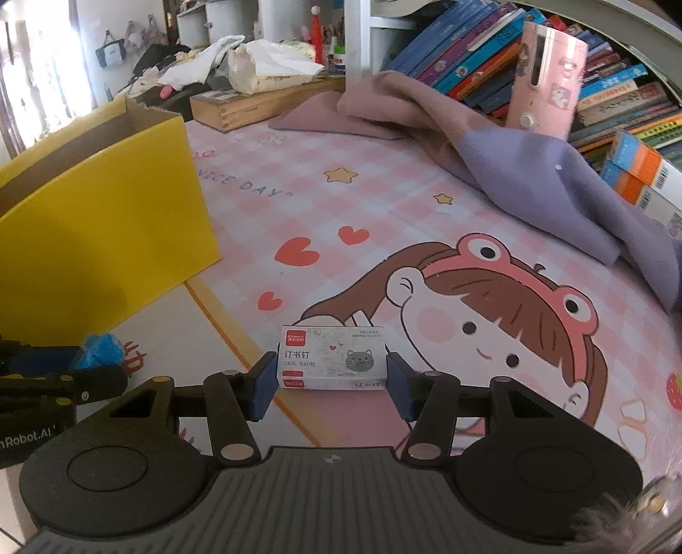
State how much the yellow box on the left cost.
I can't tell the yellow box's cost from a photo.
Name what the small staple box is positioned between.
The black gripper's two jaws.
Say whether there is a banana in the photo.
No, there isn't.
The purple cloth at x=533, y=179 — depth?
238 mm
